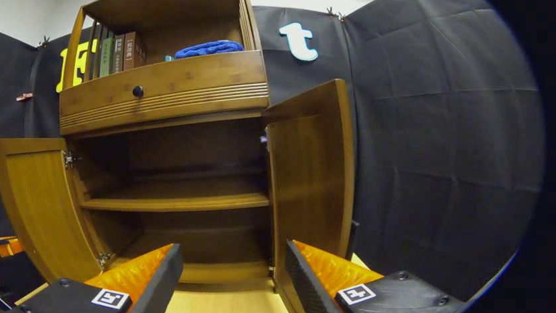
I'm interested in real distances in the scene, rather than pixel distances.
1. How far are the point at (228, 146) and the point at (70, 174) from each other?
That's roughly 556 mm.
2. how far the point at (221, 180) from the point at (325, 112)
About 570 mm apart.
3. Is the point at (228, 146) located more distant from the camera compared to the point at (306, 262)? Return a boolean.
True
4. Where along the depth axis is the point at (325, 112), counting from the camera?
It's 199 mm away.
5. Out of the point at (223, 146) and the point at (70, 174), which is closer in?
That would be the point at (70, 174).
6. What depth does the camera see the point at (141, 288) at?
Around 71 mm.
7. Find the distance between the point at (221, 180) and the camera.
698 mm.
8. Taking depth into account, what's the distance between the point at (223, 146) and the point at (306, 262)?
Around 705 mm, point to point.
